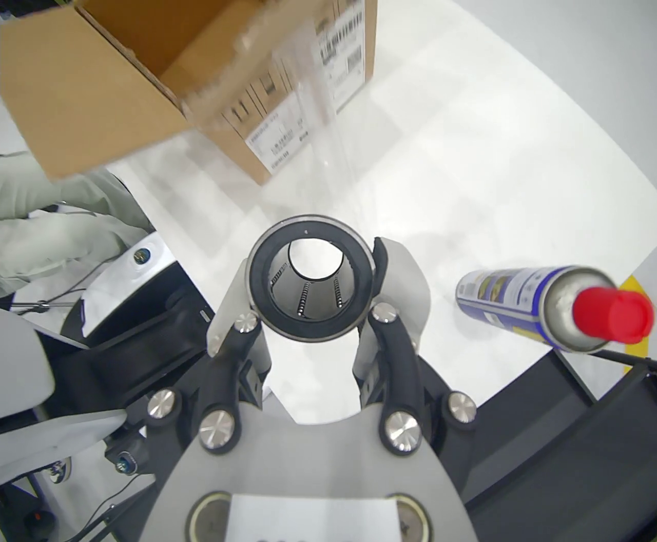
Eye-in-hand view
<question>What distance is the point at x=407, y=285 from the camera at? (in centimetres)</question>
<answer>Close to 9 cm.</answer>
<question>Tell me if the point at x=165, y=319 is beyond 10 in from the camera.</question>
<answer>yes</answer>
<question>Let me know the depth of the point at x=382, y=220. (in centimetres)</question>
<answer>Somewhere near 35 cm.</answer>
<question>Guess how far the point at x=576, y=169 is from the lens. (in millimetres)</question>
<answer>It's 298 mm away.</answer>
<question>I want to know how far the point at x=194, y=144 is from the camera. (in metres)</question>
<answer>Depth: 0.40 m.</answer>
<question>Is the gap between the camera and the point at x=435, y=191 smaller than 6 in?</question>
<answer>no</answer>
